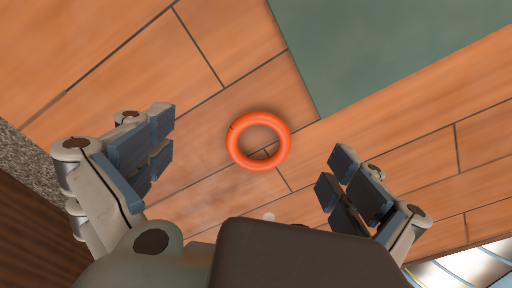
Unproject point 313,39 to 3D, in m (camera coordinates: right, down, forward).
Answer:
(0.058, -0.105, 0.191)

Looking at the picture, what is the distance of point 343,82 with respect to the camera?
210mm

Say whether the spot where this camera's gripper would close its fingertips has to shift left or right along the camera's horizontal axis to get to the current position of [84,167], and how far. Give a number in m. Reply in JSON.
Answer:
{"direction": "left", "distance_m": 0.057}

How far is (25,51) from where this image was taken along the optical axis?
0.200 meters

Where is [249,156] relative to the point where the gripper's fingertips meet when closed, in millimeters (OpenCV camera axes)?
(-6, 11, 110)

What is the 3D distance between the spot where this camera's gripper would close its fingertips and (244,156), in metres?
0.100

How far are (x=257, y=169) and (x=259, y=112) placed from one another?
0.076m

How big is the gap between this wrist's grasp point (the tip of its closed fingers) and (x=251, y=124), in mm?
79

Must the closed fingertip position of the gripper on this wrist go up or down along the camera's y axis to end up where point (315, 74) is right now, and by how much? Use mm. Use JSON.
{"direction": "up", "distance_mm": 81}

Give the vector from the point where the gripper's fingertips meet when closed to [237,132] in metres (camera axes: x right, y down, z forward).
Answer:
(-0.019, -0.020, 0.077)

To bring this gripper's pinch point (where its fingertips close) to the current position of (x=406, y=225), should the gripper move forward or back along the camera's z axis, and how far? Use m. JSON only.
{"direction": "back", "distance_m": 0.070}

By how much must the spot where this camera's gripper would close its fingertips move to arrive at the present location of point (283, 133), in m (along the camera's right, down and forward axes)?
(0.035, -0.018, 0.077)

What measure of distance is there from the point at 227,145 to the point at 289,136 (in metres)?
0.077

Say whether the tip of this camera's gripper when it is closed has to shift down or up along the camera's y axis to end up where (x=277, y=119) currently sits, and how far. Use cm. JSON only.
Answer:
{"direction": "up", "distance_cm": 3.4}

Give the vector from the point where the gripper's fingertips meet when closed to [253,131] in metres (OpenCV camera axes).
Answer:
(-0.001, -0.022, 0.093)

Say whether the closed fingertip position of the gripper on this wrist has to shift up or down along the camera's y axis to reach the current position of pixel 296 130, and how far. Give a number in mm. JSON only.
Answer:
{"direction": "up", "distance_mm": 23}

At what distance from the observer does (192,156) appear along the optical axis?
259 millimetres

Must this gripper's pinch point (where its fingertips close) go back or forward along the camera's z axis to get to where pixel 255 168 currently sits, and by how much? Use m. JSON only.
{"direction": "forward", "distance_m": 0.100}

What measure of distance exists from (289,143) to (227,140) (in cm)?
7.6

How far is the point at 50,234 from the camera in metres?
1.259
